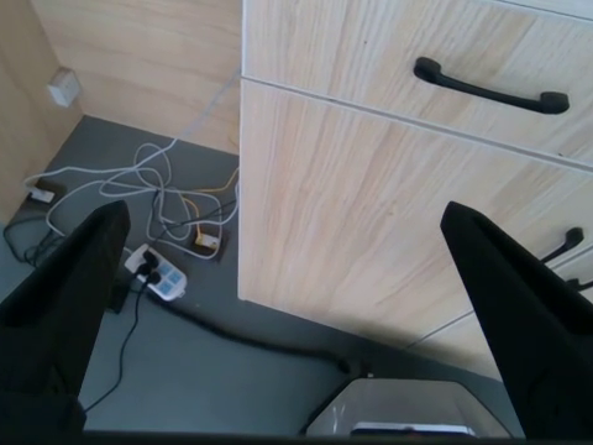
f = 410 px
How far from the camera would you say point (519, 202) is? Somewhere near 468 millimetres.
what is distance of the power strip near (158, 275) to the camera The camera is 974 millimetres from the power strip near (158, 275).
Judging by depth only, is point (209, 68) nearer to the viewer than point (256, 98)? No.
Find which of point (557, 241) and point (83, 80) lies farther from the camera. Point (83, 80) is deeper.
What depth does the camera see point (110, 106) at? 1109 millimetres or so.
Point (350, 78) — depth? Maybe 378 millimetres.
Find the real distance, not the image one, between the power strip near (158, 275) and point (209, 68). Around 497 millimetres.
